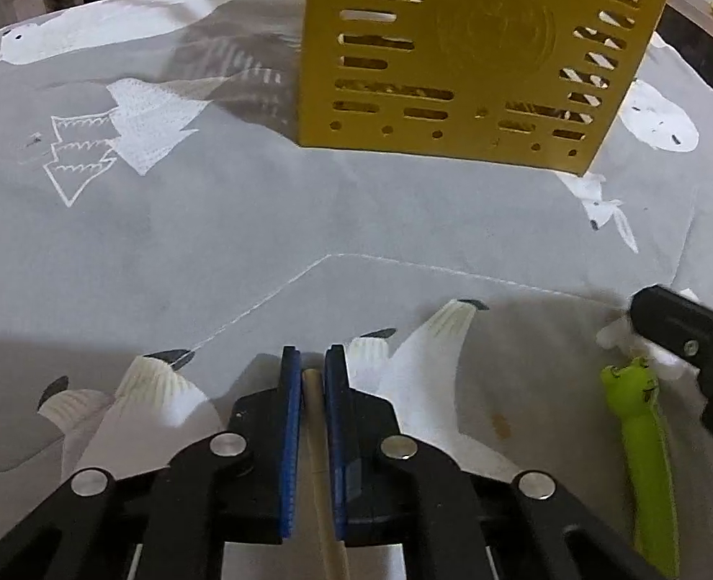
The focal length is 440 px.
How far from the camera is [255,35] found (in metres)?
0.229

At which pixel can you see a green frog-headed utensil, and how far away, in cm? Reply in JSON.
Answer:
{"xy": [644, 463], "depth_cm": 11.5}

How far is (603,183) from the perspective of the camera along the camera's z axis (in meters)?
0.203

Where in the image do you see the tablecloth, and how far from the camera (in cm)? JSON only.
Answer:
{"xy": [24, 240], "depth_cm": 13.7}

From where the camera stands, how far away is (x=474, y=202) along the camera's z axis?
181 millimetres

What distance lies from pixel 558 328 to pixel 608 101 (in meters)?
0.111

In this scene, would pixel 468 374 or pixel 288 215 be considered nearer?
pixel 468 374

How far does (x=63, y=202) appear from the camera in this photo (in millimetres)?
149

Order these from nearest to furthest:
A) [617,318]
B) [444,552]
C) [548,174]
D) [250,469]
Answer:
[444,552]
[250,469]
[617,318]
[548,174]

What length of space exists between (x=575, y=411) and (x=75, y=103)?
261 mm

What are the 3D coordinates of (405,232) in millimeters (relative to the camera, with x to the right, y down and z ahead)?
(19, -21, 166)

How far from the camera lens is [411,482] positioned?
0.234 ft

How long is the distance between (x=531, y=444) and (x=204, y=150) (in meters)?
0.168

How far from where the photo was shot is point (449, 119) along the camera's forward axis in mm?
179

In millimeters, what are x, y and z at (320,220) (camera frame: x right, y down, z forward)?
(-13, -26, 164)

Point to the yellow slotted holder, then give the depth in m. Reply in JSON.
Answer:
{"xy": [471, 31], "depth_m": 0.144}

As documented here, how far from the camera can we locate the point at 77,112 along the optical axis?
0.581 feet

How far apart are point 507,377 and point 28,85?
282 millimetres

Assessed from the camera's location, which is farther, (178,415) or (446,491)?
(178,415)

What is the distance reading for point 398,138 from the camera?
7.32 inches

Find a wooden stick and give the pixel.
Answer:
(334,550)
